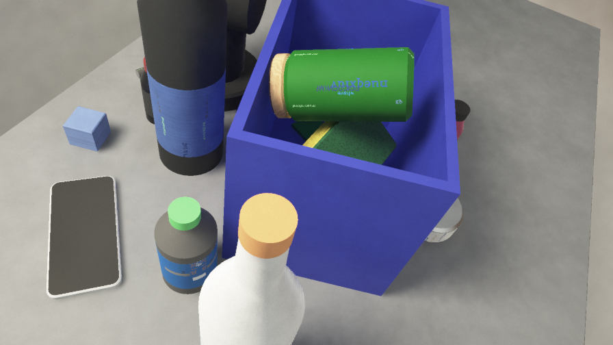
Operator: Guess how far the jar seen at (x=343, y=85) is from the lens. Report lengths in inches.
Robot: Around 16.2 inches
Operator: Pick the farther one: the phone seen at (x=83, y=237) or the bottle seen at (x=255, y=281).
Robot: The phone
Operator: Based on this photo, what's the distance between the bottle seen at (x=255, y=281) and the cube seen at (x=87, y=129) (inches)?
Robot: Around 16.6 inches
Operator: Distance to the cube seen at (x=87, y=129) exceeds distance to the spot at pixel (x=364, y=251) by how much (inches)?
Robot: Around 4.1 inches
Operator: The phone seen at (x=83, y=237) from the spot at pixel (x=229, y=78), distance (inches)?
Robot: Around 12.0 inches
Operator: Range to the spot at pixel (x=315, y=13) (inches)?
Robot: Around 22.9 inches
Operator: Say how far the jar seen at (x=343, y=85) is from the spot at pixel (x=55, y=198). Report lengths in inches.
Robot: Around 14.9 inches
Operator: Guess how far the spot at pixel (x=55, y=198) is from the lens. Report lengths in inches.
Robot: Around 21.0 inches
